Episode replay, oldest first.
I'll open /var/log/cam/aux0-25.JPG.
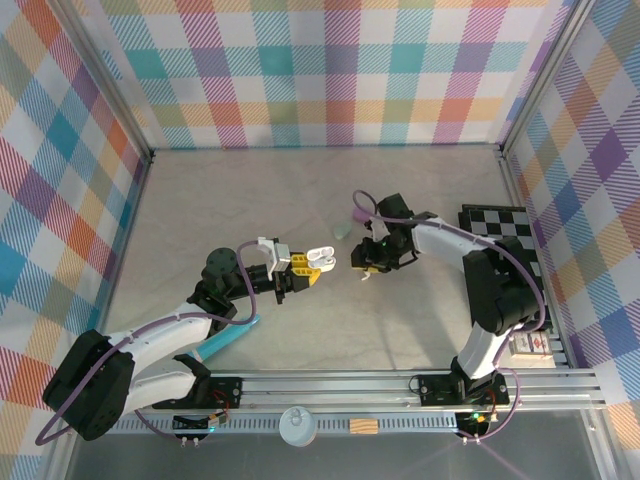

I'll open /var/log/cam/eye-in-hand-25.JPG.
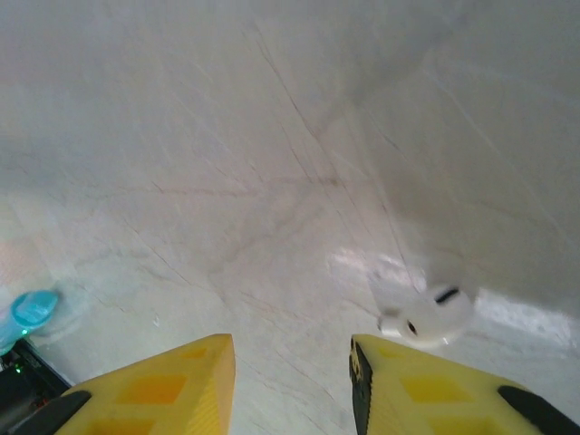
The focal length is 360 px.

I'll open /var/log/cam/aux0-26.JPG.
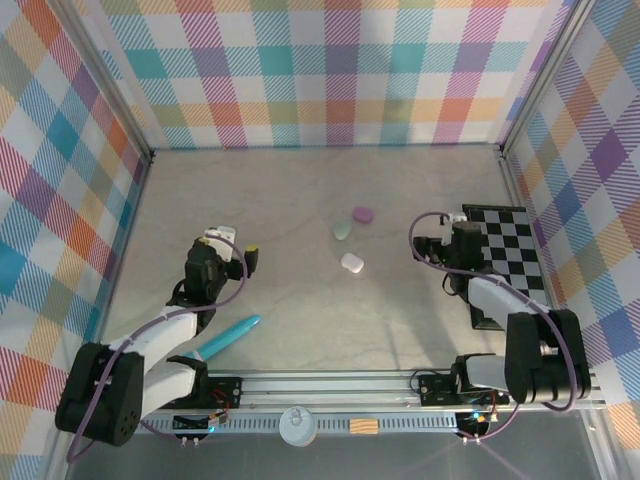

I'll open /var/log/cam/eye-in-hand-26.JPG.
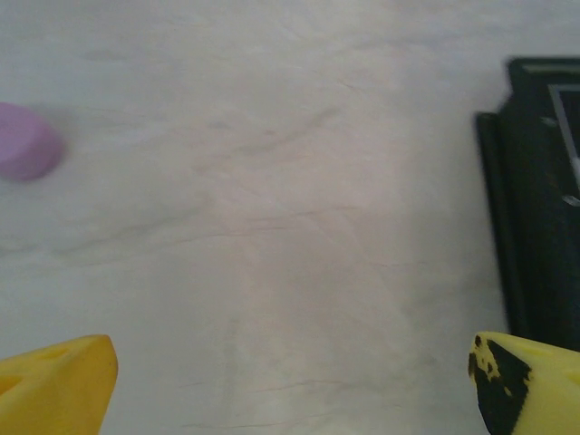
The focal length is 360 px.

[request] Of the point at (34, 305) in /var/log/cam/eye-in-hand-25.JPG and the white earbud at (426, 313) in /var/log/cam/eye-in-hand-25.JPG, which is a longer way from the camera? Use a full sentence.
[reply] When the point at (34, 305) in /var/log/cam/eye-in-hand-25.JPG and the white earbud at (426, 313) in /var/log/cam/eye-in-hand-25.JPG are compared by camera distance, the farther is the point at (34, 305) in /var/log/cam/eye-in-hand-25.JPG.
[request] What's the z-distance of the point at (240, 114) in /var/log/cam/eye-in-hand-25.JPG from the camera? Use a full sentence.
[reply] Relative to the camera, the point at (240, 114) in /var/log/cam/eye-in-hand-25.JPG sits at a depth of 13.3 cm.
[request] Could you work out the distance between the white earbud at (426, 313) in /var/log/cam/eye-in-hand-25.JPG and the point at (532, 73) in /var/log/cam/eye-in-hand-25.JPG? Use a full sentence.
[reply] The 3D distance between the white earbud at (426, 313) in /var/log/cam/eye-in-hand-25.JPG and the point at (532, 73) in /var/log/cam/eye-in-hand-25.JPG comes to 7.4 cm.
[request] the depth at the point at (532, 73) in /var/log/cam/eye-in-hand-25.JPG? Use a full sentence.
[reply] The distance between the lens and the point at (532, 73) in /var/log/cam/eye-in-hand-25.JPG is 8.2 cm.
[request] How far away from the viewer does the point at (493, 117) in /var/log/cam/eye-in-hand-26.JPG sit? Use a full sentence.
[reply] The depth of the point at (493, 117) in /var/log/cam/eye-in-hand-26.JPG is 19.9 cm.
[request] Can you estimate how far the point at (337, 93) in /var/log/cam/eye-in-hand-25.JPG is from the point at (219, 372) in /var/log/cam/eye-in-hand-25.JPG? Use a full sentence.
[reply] Measured point to point, the point at (219, 372) in /var/log/cam/eye-in-hand-25.JPG and the point at (337, 93) in /var/log/cam/eye-in-hand-25.JPG are 8.5 cm apart.
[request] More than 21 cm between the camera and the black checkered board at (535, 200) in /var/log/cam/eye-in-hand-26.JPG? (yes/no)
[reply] no
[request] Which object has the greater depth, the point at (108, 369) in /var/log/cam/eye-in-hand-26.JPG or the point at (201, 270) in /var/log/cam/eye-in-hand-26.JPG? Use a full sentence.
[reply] When the point at (108, 369) in /var/log/cam/eye-in-hand-26.JPG and the point at (201, 270) in /var/log/cam/eye-in-hand-26.JPG are compared by camera distance, the farther is the point at (201, 270) in /var/log/cam/eye-in-hand-26.JPG.
